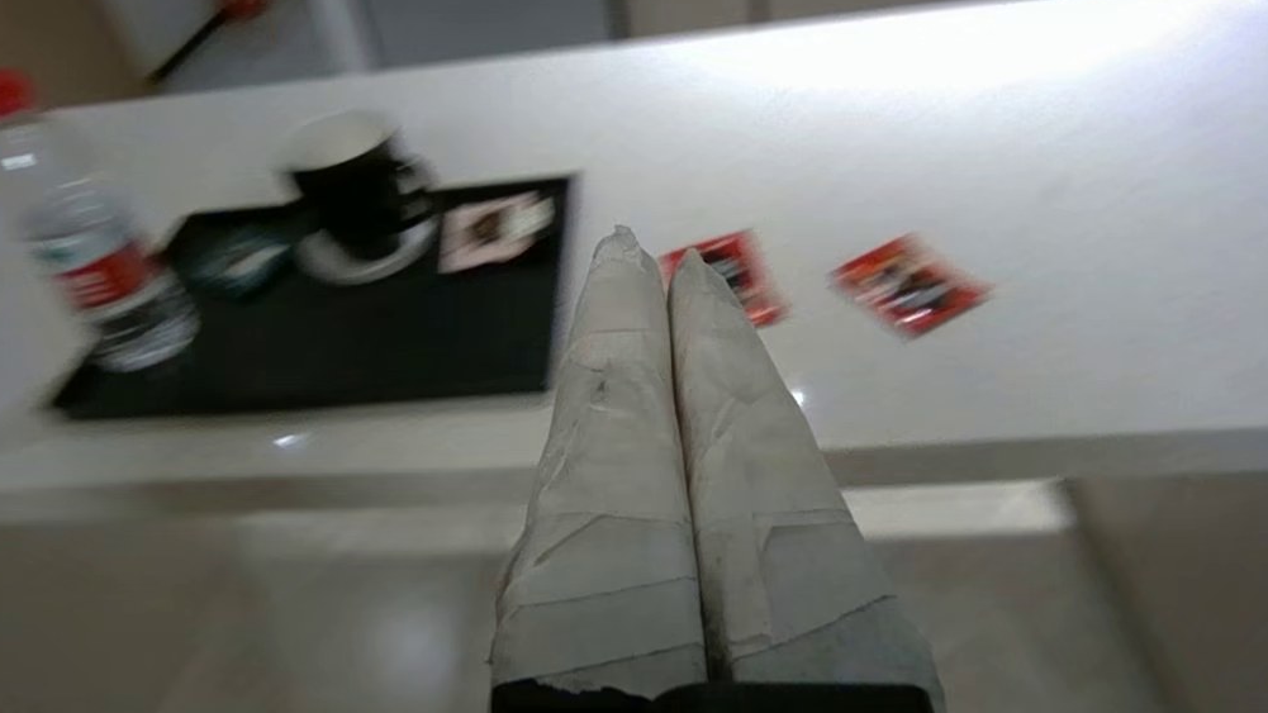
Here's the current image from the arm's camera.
Question: How wide is the mug where the fingers would close on it? (in millimeters) Number only.
Answer: 109

